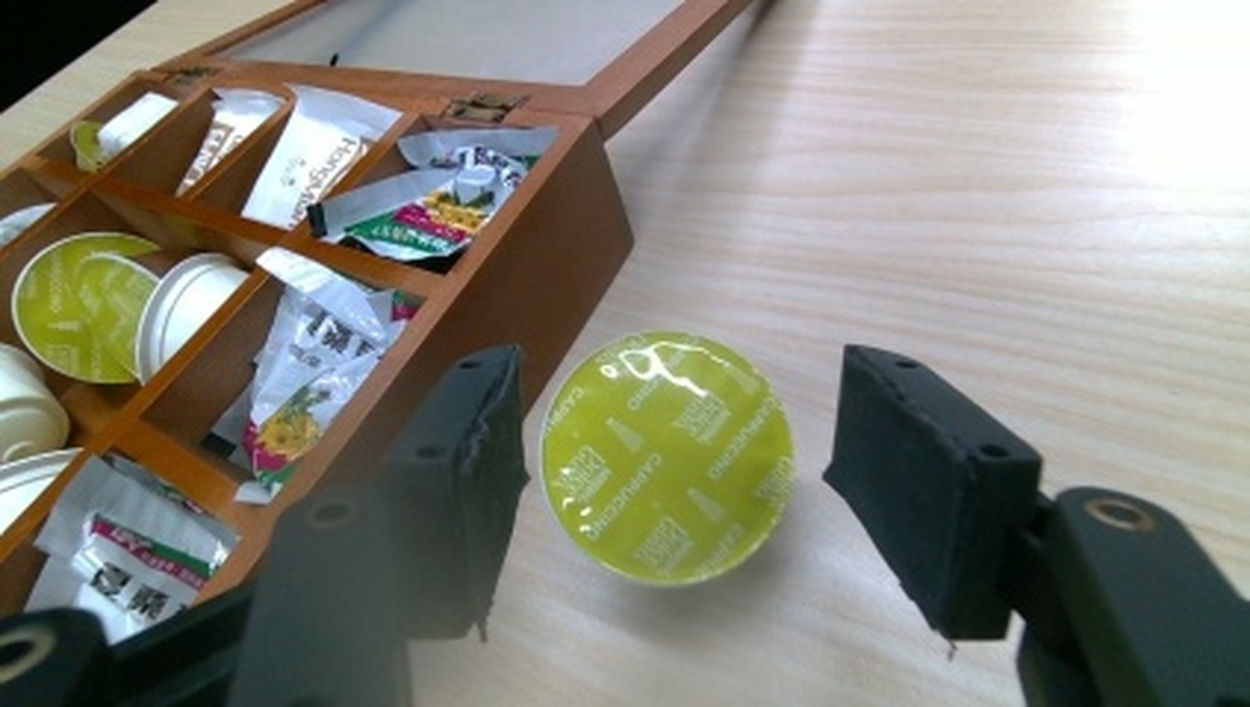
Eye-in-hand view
1. For a 3 centimetres opening, is the yellow-green foil lid narrow enough? Reply YES or NO.
NO.
2. In terms of depth, which comes first from the camera: the yellow-green foil lid or the box?
The yellow-green foil lid.
